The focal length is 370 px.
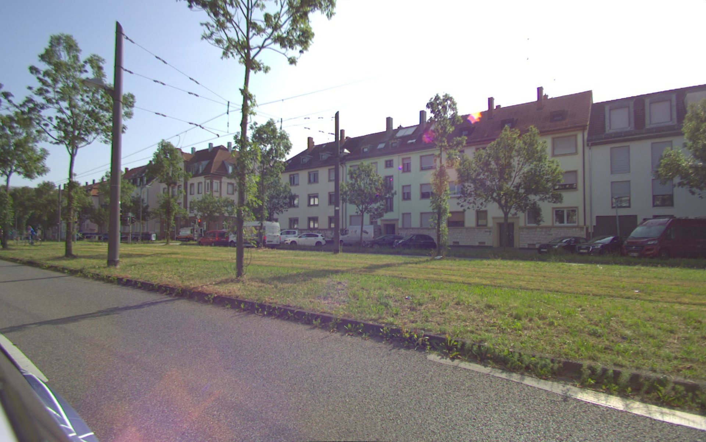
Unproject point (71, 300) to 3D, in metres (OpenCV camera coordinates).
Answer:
(-5.96, 1.70, 7.93)

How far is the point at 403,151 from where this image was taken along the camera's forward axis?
4277 cm

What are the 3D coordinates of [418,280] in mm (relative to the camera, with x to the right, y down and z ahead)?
(1810, 1499, 9368)

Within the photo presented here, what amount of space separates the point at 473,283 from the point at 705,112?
22.4 meters

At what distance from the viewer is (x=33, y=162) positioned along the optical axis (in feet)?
78.6

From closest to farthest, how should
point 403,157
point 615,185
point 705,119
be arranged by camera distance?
1. point 705,119
2. point 615,185
3. point 403,157

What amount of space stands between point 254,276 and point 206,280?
131cm

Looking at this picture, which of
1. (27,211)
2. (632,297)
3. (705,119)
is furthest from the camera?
(27,211)

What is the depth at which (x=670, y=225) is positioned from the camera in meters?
20.2

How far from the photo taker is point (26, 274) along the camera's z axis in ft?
43.4

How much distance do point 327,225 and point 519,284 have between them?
40915 mm

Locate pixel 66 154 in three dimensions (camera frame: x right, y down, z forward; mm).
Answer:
(-12897, -2901, 16836)

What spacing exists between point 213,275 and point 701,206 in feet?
112

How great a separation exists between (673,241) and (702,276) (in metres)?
11.9

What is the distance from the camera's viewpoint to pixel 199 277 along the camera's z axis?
10.3 meters

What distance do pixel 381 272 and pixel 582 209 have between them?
27618mm

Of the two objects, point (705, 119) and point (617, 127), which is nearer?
point (705, 119)

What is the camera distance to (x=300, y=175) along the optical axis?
52491 mm

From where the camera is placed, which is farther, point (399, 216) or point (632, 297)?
point (399, 216)

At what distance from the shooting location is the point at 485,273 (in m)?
11.4

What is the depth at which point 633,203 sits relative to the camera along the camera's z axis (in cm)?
2947

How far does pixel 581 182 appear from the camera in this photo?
1247 inches

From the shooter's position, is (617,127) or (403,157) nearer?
(617,127)
